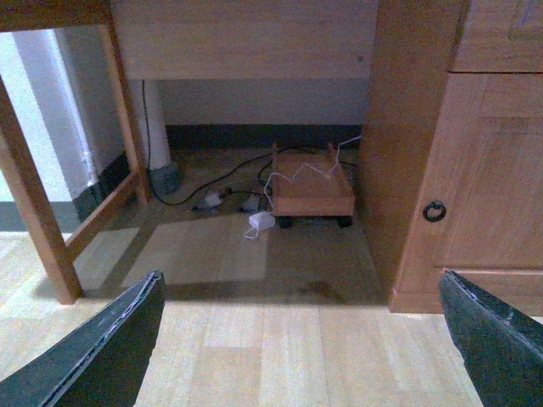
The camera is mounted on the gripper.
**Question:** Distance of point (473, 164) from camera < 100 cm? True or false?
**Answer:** True

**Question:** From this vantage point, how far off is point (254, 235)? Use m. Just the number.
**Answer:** 1.043

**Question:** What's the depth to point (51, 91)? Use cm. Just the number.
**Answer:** 90.0

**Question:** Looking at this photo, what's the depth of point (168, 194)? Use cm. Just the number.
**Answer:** 129.0

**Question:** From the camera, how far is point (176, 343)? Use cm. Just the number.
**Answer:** 71.3

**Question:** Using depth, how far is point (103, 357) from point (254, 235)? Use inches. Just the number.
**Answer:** 38.4

